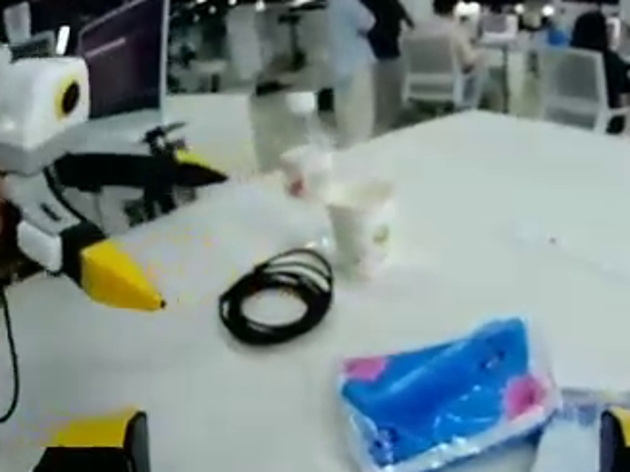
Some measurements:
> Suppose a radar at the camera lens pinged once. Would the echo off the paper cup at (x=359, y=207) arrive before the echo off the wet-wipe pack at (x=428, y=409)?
no
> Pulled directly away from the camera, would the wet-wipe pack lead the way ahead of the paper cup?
no
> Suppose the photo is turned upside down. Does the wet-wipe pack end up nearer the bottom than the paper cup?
no
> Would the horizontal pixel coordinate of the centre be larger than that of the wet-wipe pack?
no
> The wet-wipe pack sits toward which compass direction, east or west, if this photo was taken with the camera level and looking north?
east
